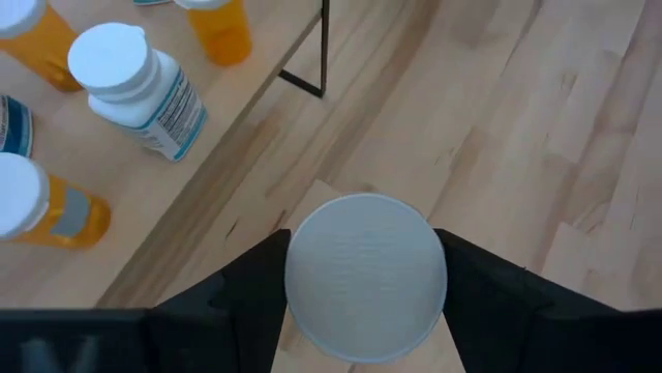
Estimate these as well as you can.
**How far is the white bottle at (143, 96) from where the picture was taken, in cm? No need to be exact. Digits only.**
18

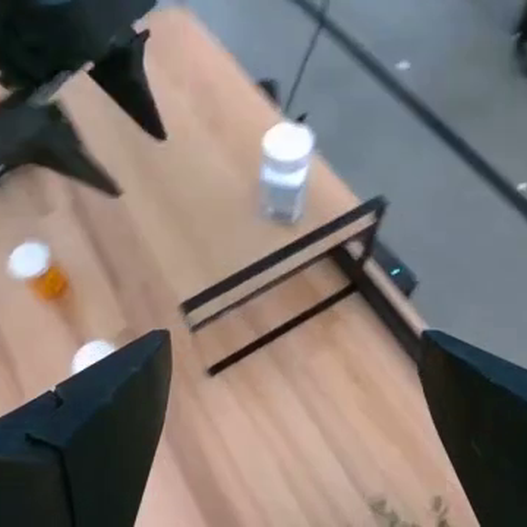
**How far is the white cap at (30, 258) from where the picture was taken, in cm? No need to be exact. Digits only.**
53

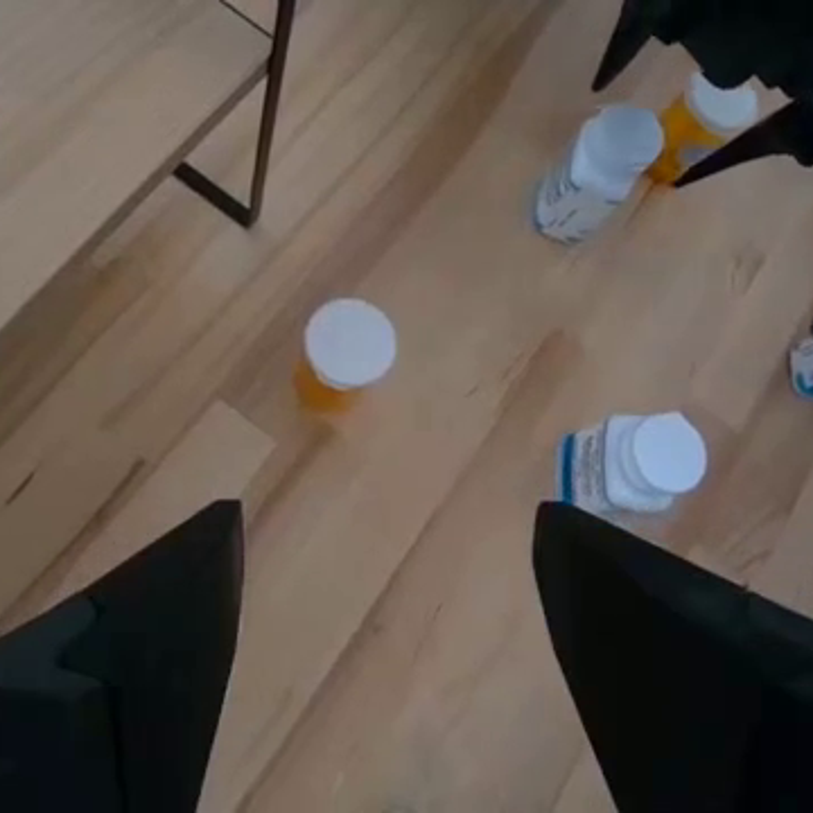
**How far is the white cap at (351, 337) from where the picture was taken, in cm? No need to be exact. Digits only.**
35

